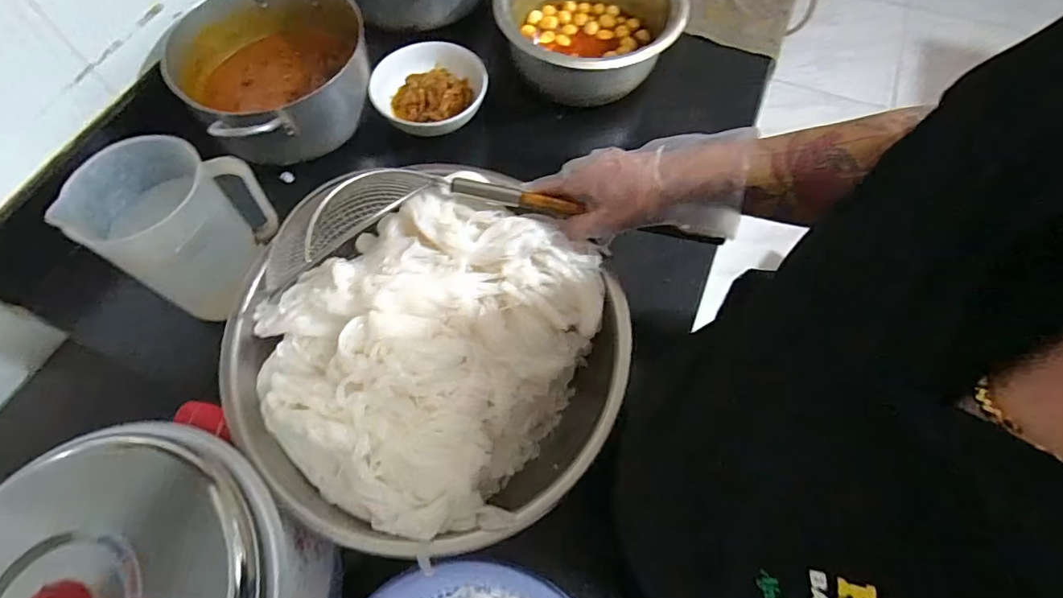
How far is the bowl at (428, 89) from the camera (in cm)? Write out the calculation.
Edge pixels: (368, 87), (488, 87)
Real size ≈ 18.3 cm
Size in the image = 488 − 368 = 120 px
Focal length ≈ 510 px
Depth = focal length × real size / size in the image = 510 × 18.3 / 120 = 77.8 cm
